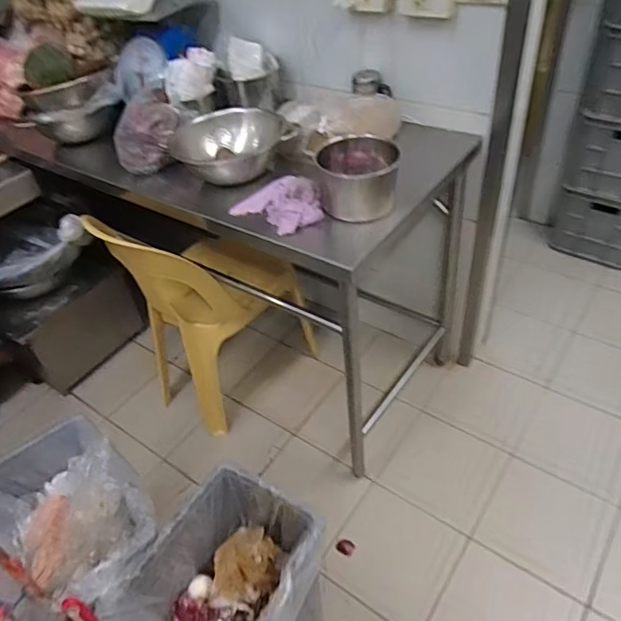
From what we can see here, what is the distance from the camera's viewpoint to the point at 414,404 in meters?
1.757

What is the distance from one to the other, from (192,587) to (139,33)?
140.7 cm

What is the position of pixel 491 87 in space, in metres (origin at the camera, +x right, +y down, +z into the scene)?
(0.421, -0.519, 1.226)

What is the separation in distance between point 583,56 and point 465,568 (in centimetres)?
175.6

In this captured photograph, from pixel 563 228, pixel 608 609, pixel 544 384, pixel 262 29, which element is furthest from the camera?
pixel 563 228

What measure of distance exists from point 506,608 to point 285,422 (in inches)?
31.84

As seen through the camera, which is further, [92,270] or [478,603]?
[92,270]

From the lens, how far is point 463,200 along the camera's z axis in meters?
1.407

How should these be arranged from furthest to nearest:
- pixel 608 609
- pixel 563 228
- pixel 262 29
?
pixel 563 228, pixel 262 29, pixel 608 609

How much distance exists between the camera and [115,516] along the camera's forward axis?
40.49 inches

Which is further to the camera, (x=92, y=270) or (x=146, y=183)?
(x=92, y=270)

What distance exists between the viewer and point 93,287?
6.093 ft

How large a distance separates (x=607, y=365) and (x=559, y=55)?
3.758 ft

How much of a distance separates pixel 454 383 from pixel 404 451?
1.100 ft

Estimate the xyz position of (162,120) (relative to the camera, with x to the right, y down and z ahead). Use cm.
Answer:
(-35.4, -45.5, 126.4)

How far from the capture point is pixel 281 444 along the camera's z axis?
1.696 meters

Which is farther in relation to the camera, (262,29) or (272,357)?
(272,357)

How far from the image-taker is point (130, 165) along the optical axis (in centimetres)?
134.0

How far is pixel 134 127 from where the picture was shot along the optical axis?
129.2 cm

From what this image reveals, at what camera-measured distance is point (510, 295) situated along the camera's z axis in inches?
82.30

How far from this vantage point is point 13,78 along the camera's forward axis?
156.2 cm

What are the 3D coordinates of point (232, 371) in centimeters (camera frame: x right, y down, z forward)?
(-27.9, 21.7, 188.0)

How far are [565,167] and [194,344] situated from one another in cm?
161.0
